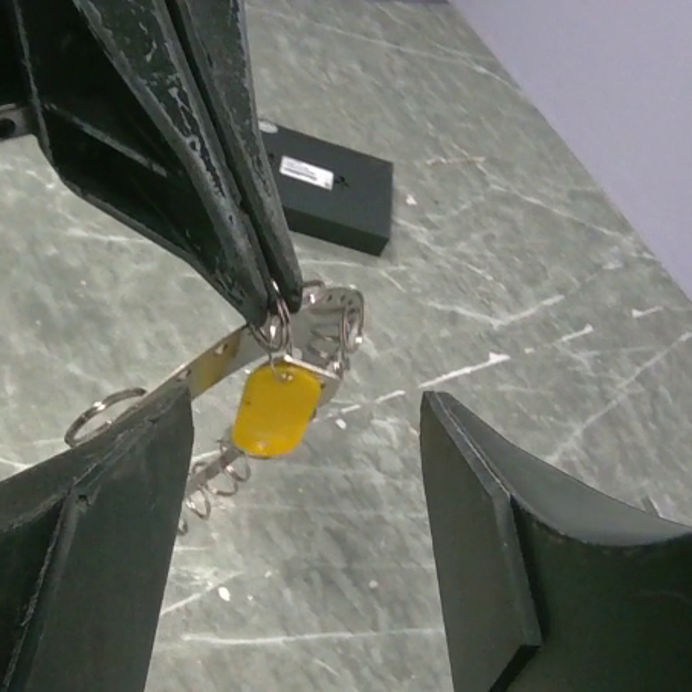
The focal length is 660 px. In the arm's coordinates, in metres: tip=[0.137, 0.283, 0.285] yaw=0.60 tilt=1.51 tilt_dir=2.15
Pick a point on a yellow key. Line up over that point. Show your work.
Yellow key: at (281, 387)
Going straight down, the gripper lands at: (167, 643)
Offset right in the picture ≈ 0.000 m
Offset up in the picture ≈ 0.019 m
Picture right, in the arm's axes = (cos(yaw), sin(yaw)) = (cos(0.60), sin(0.60)) = (0.825, 0.565)
Picture up, in the arm's axes = (-sin(yaw), cos(yaw)) = (-0.565, 0.825)
Move = offset right × picture right + offset up × picture up = 0.000 × (0.825, 0.565) + 0.019 × (-0.565, 0.825) = (-0.011, 0.016) m
Goal = tip + move = (0.137, 0.283) + (-0.011, 0.016) = (0.126, 0.299) m
Length of the move = √((-0.011)² + 0.016²) = 0.019 m
Lined up before the move (within 0.02 m)? 0.019 < 0.02, so yes
